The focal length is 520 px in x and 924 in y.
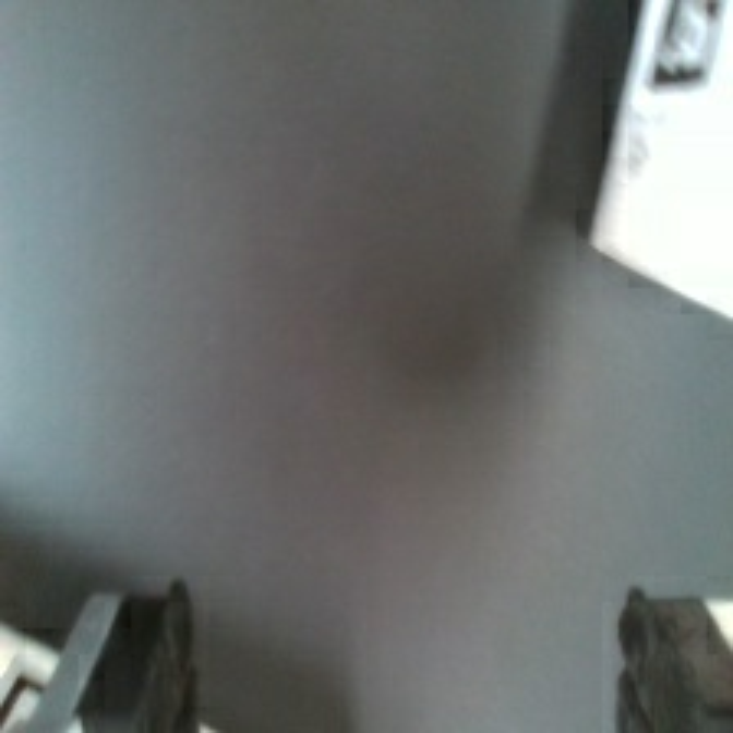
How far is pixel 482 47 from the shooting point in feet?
0.381

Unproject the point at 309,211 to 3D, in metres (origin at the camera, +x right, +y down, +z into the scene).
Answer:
(-0.014, -0.019, 0.119)

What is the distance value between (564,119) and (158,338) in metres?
0.098

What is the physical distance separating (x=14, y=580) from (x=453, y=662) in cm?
11.0

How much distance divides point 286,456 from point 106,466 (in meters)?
0.043

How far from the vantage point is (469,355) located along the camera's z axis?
0.126 metres

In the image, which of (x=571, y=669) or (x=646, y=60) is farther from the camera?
(x=571, y=669)

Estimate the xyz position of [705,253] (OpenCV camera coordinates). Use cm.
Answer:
(7.6, -1.4, 11.8)

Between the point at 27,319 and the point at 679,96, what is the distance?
0.148 metres

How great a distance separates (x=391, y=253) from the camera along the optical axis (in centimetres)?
12.2

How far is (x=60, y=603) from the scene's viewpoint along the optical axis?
0.128 metres

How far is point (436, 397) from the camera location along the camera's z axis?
0.418 feet

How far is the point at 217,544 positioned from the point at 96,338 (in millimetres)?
39

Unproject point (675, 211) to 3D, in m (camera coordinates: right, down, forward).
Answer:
(0.068, -0.019, 0.116)

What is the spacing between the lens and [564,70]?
118 millimetres

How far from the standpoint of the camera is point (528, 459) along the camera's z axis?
0.131 metres

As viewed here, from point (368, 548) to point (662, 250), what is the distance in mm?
80

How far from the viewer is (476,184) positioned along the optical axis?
0.121m

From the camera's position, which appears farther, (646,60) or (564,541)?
(564,541)

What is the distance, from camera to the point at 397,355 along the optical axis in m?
0.125
